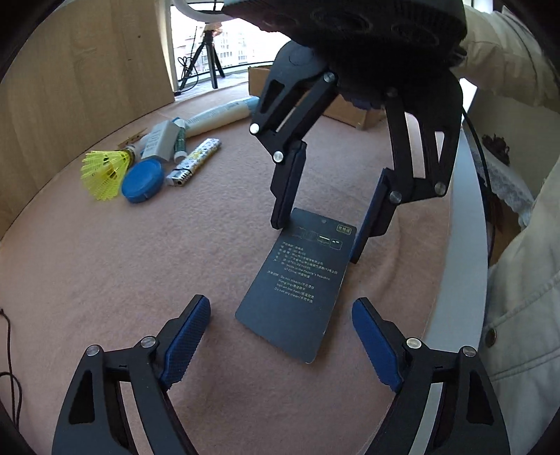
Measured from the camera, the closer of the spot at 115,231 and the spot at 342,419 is the spot at 342,419.
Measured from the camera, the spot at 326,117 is 299 mm away.
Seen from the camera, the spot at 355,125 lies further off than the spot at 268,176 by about 82 mm.
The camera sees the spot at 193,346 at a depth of 86 mm.
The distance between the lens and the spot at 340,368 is 101 mm.
